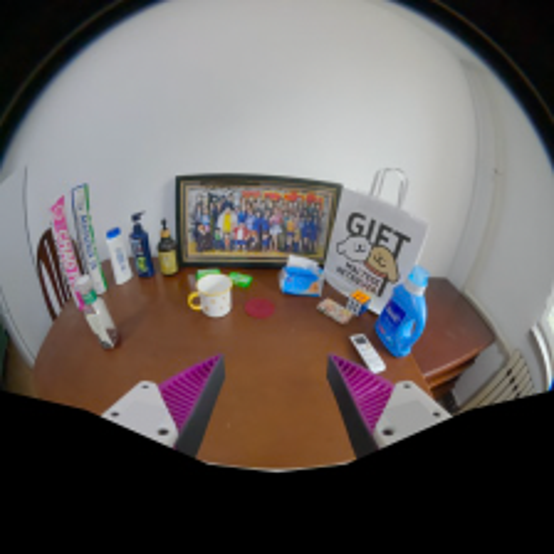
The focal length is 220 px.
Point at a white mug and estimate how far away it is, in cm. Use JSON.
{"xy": [221, 302], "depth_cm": 55.6}
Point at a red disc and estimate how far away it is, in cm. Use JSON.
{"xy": [260, 307], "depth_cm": 63.3}
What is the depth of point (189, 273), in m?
0.74
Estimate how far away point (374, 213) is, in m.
0.57
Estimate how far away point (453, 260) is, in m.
1.11
